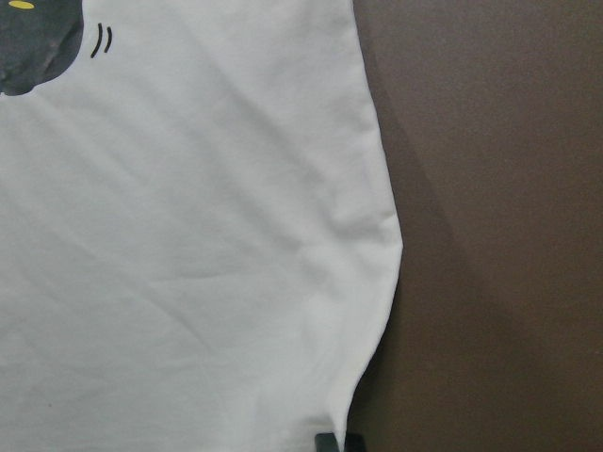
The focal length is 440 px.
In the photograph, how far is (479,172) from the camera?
213 mm

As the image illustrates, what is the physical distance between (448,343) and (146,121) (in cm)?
20.6

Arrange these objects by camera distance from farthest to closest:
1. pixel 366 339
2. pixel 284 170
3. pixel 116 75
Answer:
pixel 116 75, pixel 284 170, pixel 366 339

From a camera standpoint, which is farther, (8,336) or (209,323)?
(8,336)

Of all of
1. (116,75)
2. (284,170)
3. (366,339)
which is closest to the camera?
(366,339)

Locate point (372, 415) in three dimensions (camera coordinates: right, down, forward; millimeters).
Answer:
(35, 96, 219)

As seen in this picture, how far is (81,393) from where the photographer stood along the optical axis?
258 millimetres

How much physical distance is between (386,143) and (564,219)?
0.091m

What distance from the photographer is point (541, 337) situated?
202mm

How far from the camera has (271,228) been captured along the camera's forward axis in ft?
0.773

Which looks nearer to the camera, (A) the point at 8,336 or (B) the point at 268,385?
(B) the point at 268,385

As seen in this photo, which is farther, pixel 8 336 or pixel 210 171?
pixel 8 336

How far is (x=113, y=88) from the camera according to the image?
0.264 metres

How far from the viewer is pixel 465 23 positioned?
21.8 centimetres

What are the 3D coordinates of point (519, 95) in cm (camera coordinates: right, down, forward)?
(10.5, -6.2, 21.0)

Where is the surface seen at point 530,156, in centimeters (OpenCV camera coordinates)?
(10.9, -3.2, 20.7)

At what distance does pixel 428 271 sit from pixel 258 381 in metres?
0.107

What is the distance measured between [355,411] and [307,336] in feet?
0.145

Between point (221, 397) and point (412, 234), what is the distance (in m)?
0.135

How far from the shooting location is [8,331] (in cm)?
27.2

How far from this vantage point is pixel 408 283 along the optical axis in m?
0.218

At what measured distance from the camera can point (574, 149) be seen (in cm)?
20.3

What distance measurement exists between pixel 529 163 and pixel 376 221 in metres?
0.077
